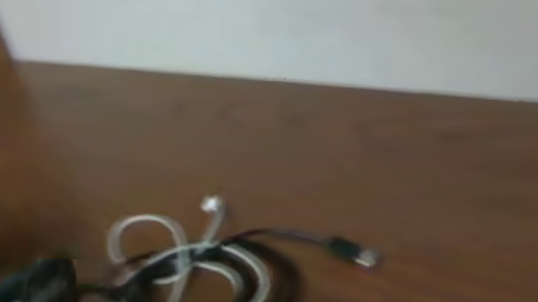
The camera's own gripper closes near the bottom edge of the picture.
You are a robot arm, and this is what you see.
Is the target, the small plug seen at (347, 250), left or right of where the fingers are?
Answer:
right
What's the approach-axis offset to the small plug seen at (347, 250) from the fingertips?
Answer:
0.251 metres
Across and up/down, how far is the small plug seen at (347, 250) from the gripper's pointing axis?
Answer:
0.023 metres right / 0.197 metres down
